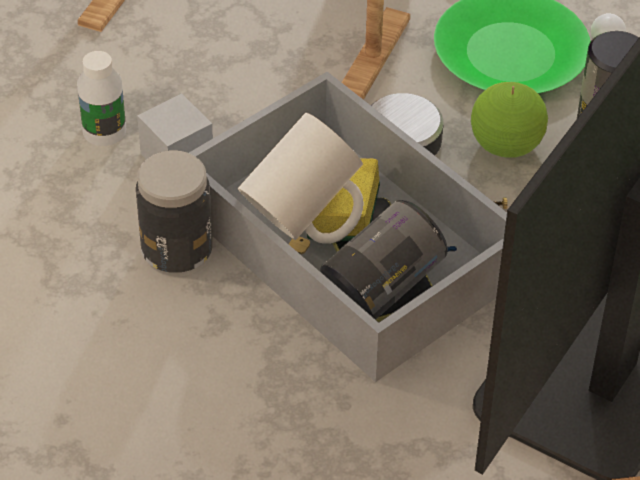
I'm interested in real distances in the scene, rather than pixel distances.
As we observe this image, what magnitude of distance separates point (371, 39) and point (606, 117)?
683 mm

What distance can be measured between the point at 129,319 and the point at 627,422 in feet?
1.623

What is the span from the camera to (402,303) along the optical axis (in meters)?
1.829

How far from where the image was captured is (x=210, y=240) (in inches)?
73.39

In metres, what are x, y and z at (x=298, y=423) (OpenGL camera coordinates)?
(-0.020, -0.173, -1.743)

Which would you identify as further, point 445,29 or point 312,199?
point 445,29

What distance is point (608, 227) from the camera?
1556mm

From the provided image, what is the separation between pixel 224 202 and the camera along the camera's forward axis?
6.033 ft

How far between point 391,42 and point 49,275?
492mm

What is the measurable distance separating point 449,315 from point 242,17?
1.684 ft

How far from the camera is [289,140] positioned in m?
1.809

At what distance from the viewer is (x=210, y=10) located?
7.012 ft

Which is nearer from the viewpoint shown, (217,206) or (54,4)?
(217,206)

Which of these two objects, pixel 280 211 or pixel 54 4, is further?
pixel 54 4

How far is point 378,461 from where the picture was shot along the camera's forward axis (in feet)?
5.626

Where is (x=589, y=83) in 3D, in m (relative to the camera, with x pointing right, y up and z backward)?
(0.282, 0.164, -1.934)

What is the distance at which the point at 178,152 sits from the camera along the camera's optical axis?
182.5cm
